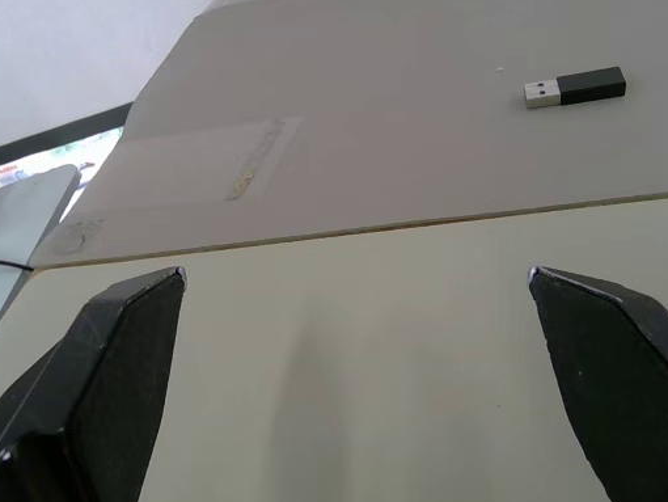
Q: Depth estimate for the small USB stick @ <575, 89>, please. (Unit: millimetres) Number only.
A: 217
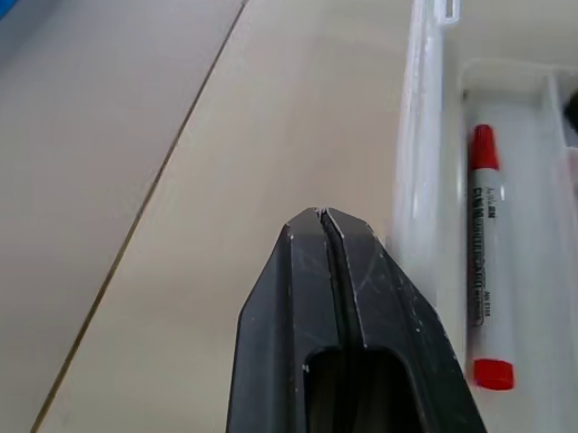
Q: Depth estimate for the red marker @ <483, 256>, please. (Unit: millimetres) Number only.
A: 181
